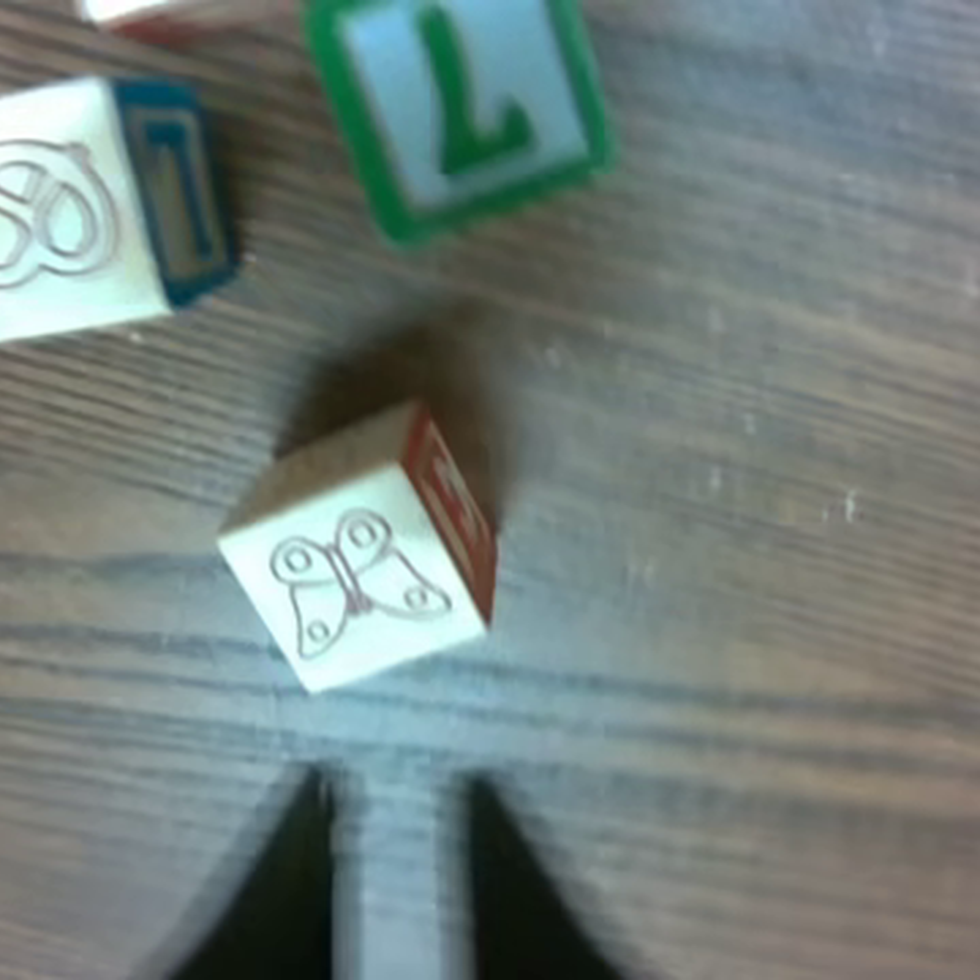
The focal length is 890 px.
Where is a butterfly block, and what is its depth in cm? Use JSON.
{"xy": [355, 543], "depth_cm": 12.2}
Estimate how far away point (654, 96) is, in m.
0.123
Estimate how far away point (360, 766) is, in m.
0.175
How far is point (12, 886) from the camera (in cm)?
20.1
